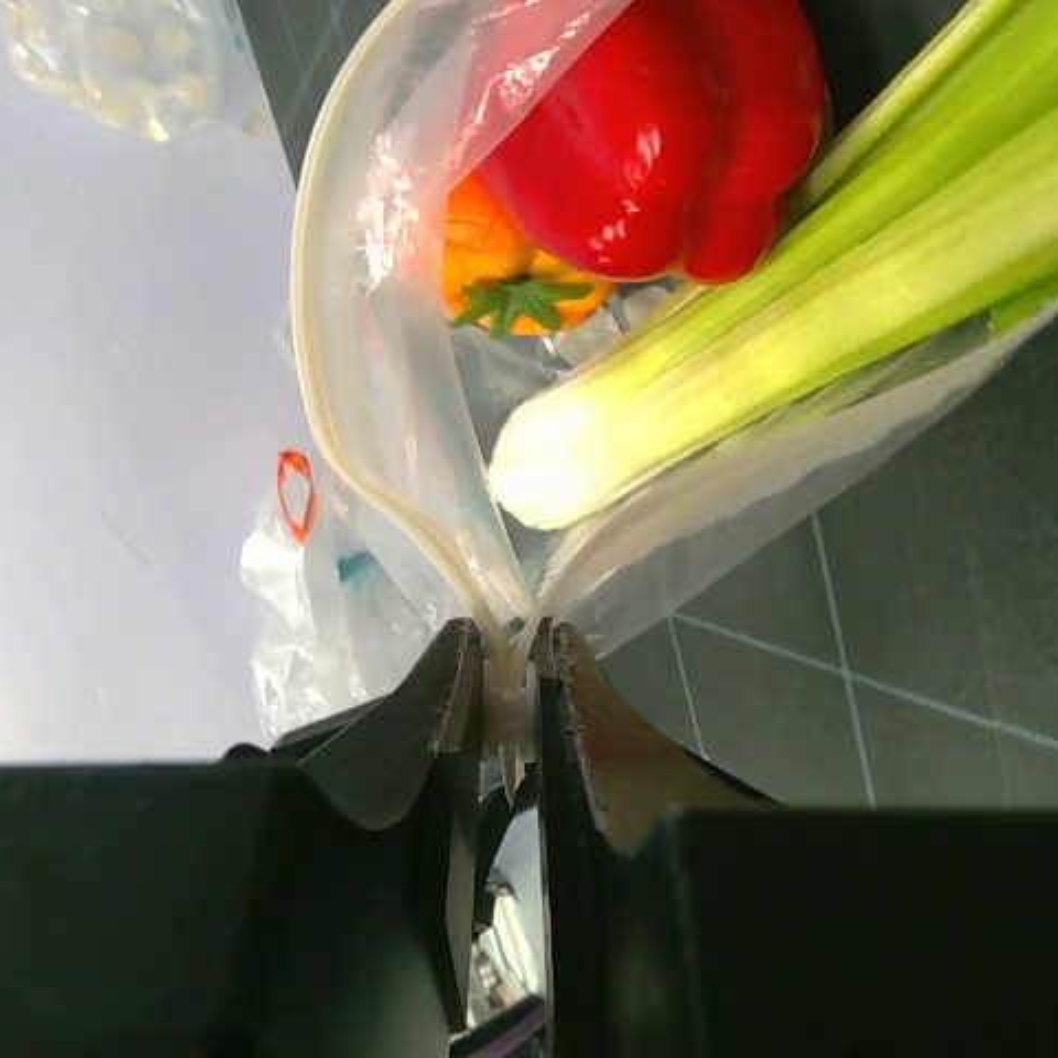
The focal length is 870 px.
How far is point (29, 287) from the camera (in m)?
0.673
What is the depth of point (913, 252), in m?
0.153
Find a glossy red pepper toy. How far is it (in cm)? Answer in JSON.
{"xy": [653, 164], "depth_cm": 16.5}
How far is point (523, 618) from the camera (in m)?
0.147
